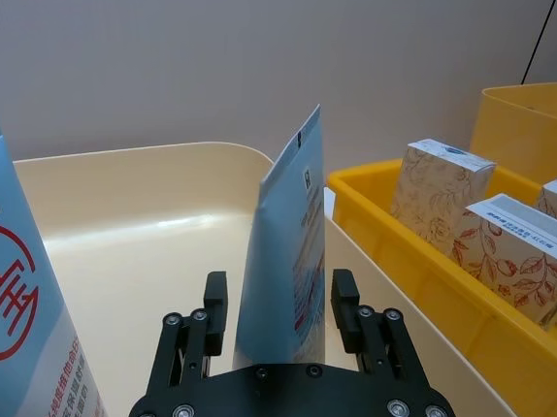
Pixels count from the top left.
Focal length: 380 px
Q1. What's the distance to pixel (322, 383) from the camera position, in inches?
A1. Pixel (322, 383) sits about 4.6 in away.

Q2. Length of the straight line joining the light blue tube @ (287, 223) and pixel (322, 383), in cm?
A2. Straight line: 5.0 cm.

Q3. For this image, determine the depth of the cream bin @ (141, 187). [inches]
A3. Close to 13.8 in.

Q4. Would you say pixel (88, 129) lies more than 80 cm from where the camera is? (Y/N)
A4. N

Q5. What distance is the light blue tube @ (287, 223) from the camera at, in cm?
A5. Depth: 11.9 cm.

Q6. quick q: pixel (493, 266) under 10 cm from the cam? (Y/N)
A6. N

